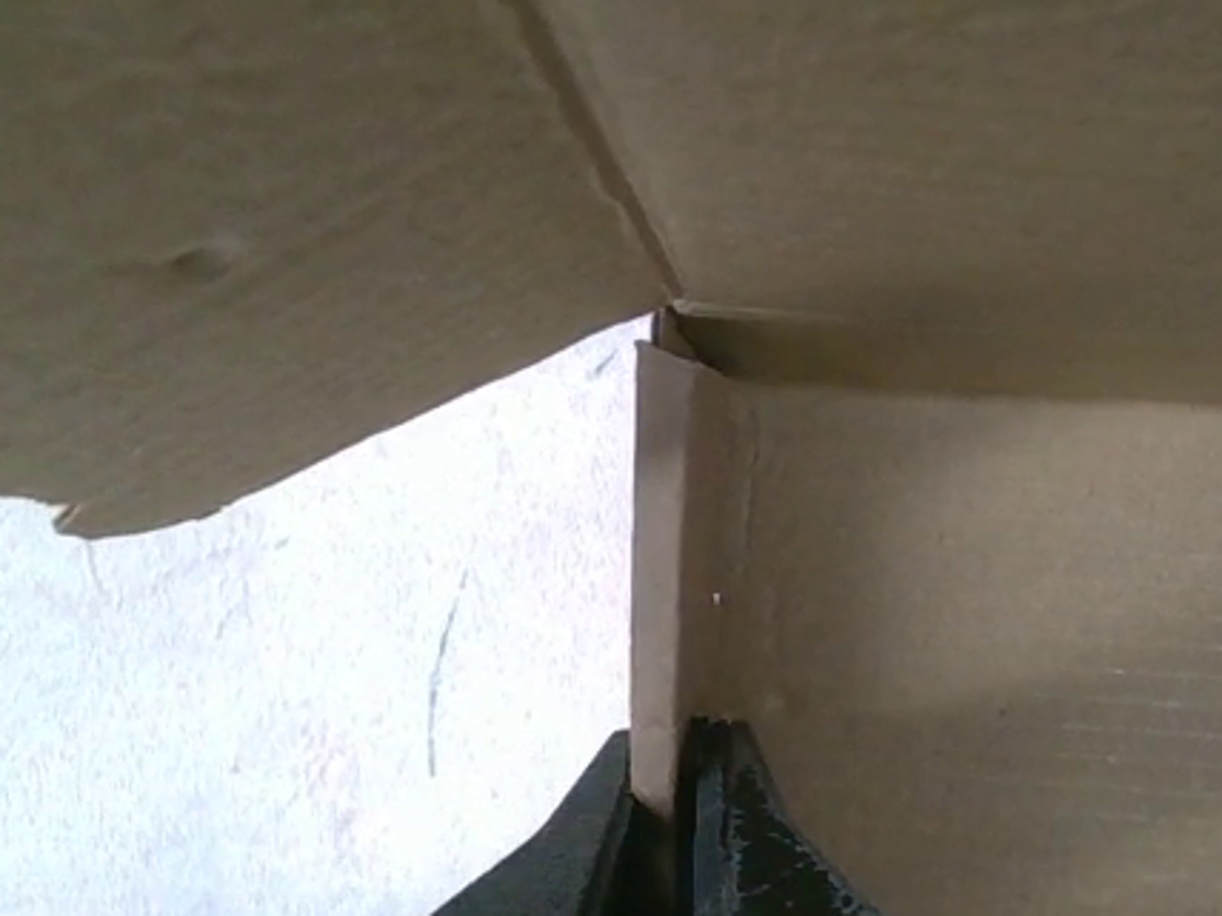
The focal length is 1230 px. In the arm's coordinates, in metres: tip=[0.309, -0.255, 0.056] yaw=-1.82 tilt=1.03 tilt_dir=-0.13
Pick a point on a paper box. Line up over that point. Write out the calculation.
Paper box: pixel (1123, 617)
Where the gripper would land: (687, 742)
Error right in the image ≈ 0.054 m
Error up in the image ≈ 0.018 m
Image right, in the arm's axes = (cos(yaw), sin(yaw)) = (cos(-1.82), sin(-1.82)) = (-0.247, -0.969)
Image up, in the arm's axes = (-sin(yaw), cos(yaw)) = (0.969, -0.247)
Move = error right · image right + error up · image up = 0.054 · (-0.247, -0.969) + 0.018 · (0.969, -0.247) = (0.004, -0.057) m
Target = tip + move = (0.309, -0.255) + (0.004, -0.057) = (0.313, -0.312) m
Length of the move = √(0.004² + (-0.057)²) = 0.057 m
Lined up already (within 0.02 m)? 0.057 ≥ 0.02, so no
